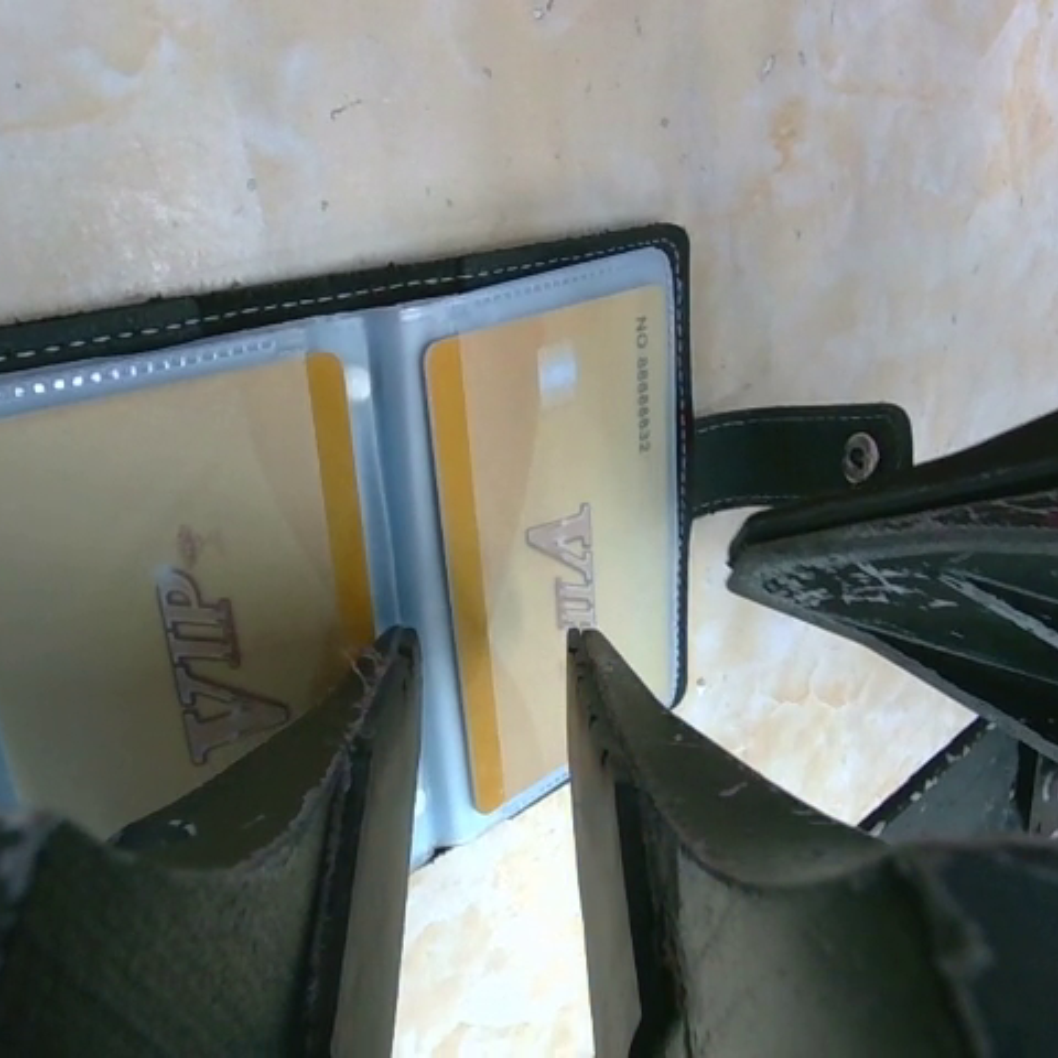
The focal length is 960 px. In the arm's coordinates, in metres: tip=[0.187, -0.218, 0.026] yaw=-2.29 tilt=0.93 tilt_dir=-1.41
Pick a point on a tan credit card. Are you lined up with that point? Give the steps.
Tan credit card: at (148, 512)
Spot straight below the gripper: (457, 639)
Error right in the image: about -0.049 m
Error up in the image: about 0.027 m
Image right, in the arm's axes = (cos(yaw), sin(yaw)) = (cos(-2.29), sin(-2.29)) = (-0.659, -0.752)
Image up, in the arm's axes = (-sin(yaw), cos(yaw)) = (0.752, -0.659)
Move = error right * image right + error up * image up = -0.049 * (-0.659, -0.752) + 0.027 * (0.752, -0.659) = (0.053, 0.019) m
Goal = tip + move = (0.187, -0.218) + (0.053, 0.019) = (0.240, -0.199) m
Length of the move = sqrt(0.053^2 + 0.019^2) = 0.056 m
Lined up (within 0.02 m)? 0.056 >= 0.02, so no
